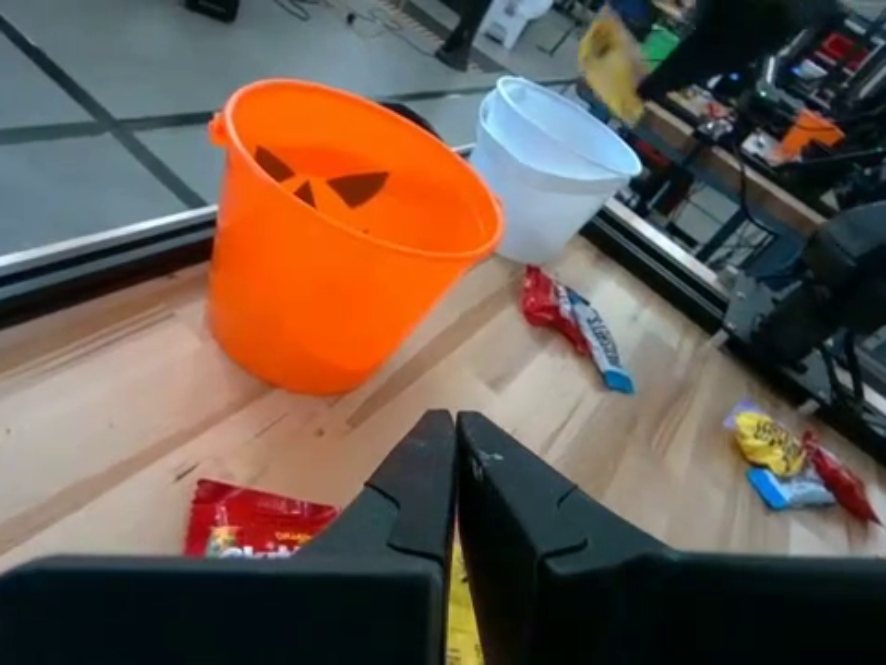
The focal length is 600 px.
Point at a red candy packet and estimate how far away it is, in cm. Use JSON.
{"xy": [250, 523], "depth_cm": 25.3}
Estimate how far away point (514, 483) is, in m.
0.076
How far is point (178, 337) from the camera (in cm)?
31.6
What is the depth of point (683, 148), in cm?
153.1
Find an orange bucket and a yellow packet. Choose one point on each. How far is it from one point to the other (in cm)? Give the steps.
Orange bucket: at (320, 313), depth ~ 27.9 cm
Yellow packet: at (608, 52), depth ~ 45.9 cm
Offset across the image ~ 28.7 cm
Depth offset = 45.9 - 27.9 = 18.0 cm
Straight-line distance = sqrt(offset across the image**2 + depth offset**2) = sqrt(28.7**2 + 18.0**2) = 33.9 cm
